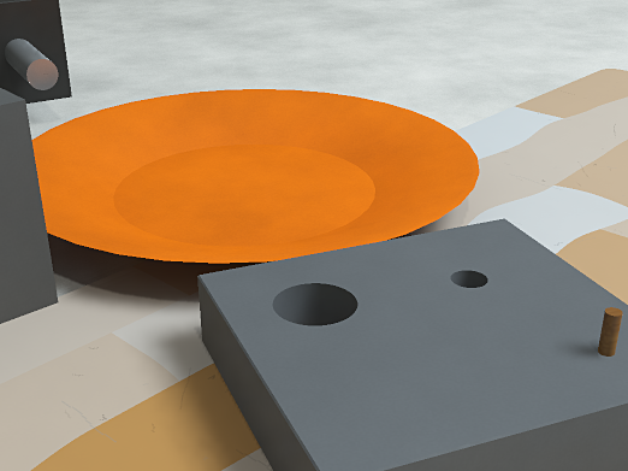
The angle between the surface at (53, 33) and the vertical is 0 deg.
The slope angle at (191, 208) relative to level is 0 deg.
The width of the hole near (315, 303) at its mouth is 2.5 cm.
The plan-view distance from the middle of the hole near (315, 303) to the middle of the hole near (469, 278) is 4.9 cm.
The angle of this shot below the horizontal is 26 deg.
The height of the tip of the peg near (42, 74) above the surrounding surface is 5.0 cm.
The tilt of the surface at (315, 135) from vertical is 68 deg.
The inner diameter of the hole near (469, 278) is 1.1 cm.
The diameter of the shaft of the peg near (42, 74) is 1.6 cm.
